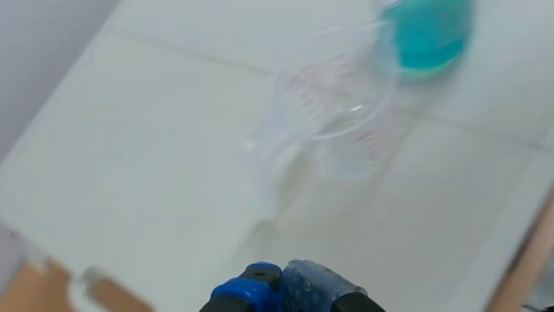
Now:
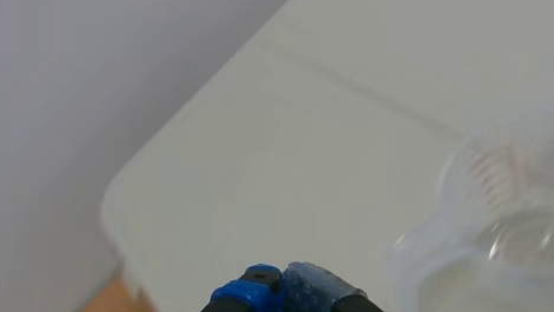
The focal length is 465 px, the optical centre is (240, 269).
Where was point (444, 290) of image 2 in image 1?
[293, 184]
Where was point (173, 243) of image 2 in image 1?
[68, 211]
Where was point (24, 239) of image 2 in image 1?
out of view
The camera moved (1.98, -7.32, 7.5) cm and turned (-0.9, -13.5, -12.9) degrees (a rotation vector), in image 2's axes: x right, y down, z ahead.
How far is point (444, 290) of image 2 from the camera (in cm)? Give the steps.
Match in image 1: (293, 184)
Lens distortion: small
Without the rotation = (293, 184) rotated by (0.9, 13.5, 12.9) degrees = (429, 199)
Shift in y = 199 - 290 = -91 px
Pixels from centre = 199 - 269 = -70 px
Depth = (focal length * move down - pixels from centre * move ahead) / shift = (465 * (-7.32) - (-70) * 7.5) / (-91) = (-3403.8 - (-525)) / (-91) = -2878.8 / (-91) = 31.6 cm
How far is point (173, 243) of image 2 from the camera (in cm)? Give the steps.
Match in image 1: (68, 211)
Lens distortion: small
Without the rotation = (68, 211) rotated by (0.9, 13.5, 12.9) degrees = (200, 184)
Shift in y = 184 - 243 = -59 px
Pixels from centre = 184 - 269 = -85 px
Depth = (focal length * move down - pixels from centre * move ahead) / shift = (465 * (-7.32) - (-85) * 7.5) / (-59) = (-3403.8 - (-637.5)) / (-59) = -2766.3 / (-59) = 46.9 cm
